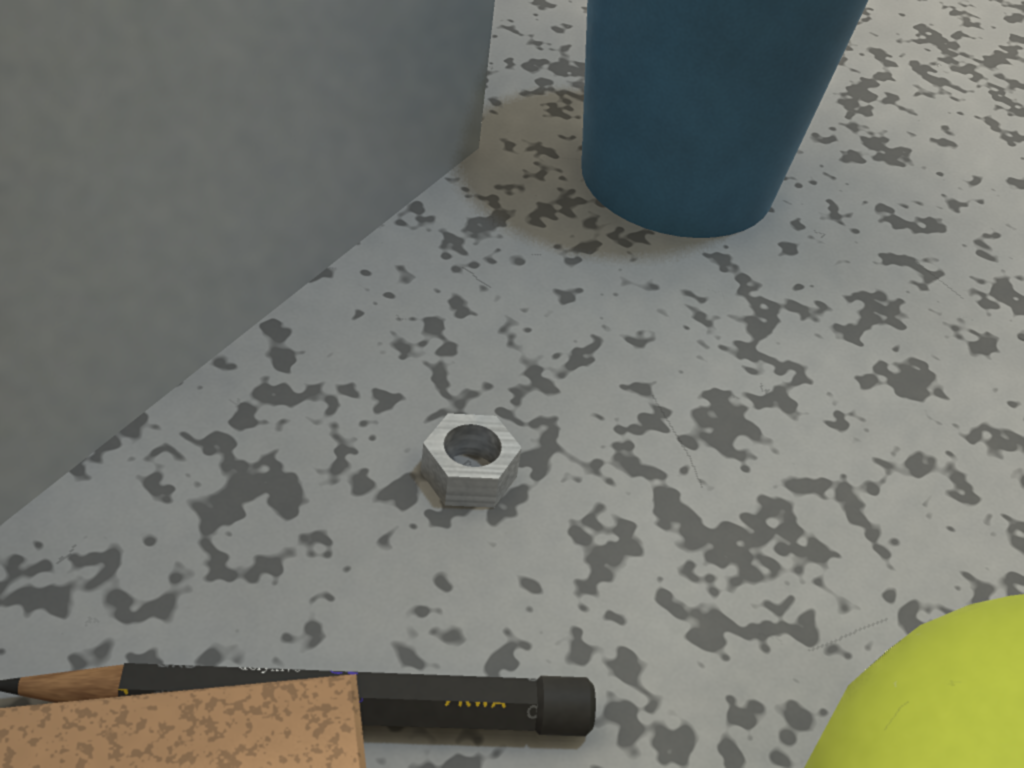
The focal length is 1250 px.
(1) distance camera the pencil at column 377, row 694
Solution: 19.4 cm
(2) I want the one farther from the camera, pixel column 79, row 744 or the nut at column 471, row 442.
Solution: the nut at column 471, row 442
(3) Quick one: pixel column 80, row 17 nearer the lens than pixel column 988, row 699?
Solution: no
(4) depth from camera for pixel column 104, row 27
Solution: 18.8 cm
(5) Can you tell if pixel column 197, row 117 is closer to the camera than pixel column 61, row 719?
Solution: no
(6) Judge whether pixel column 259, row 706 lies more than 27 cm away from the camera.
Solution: no
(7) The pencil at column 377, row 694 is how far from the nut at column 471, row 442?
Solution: 6.2 cm
